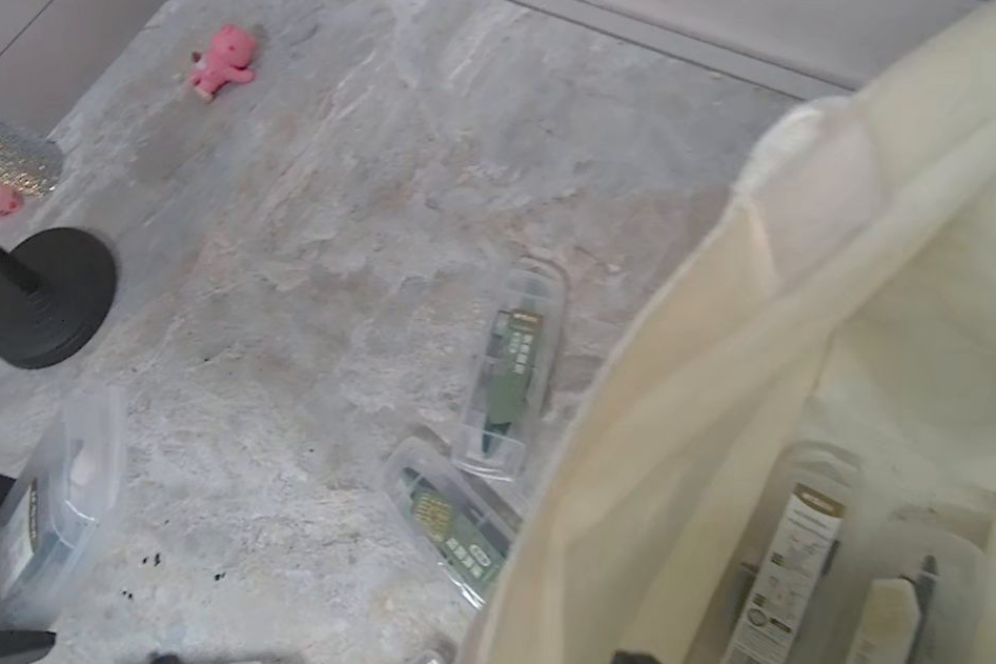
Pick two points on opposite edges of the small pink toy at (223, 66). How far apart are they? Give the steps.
True span ≈ 6.6 cm
Opposite edges: (198, 91), (253, 38)
Span in the image = √((253 − 198)² + (91 − 38)²) = 76 px
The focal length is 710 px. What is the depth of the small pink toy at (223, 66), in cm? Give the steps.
Depth = focal length × true span ÷ span in the image = 710 × 6.6 ÷ 76 = 61.7 cm
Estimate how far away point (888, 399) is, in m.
0.34
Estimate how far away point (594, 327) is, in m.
0.47
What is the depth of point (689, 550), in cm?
35.4
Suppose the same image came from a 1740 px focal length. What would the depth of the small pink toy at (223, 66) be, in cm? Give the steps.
Depth = focal length × true span ÷ span in the image = 1740 × 6.6 ÷ 76 = 151.1 cm
